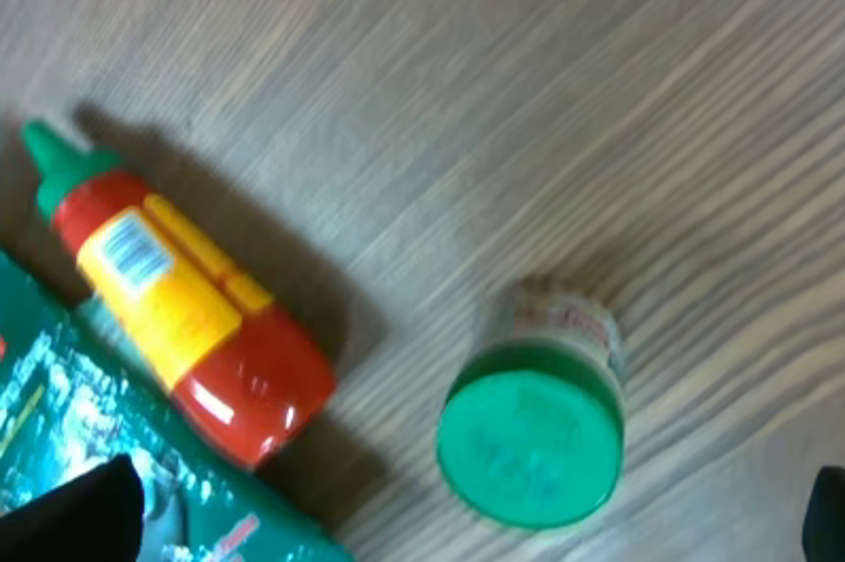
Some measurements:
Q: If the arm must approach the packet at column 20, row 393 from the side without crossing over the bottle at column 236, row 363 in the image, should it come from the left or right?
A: Left.
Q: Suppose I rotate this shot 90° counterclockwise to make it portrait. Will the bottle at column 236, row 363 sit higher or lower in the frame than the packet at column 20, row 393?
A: Higher.
